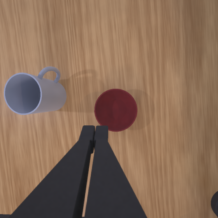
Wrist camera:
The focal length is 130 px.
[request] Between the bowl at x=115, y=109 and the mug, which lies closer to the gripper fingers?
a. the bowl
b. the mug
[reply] a. the bowl
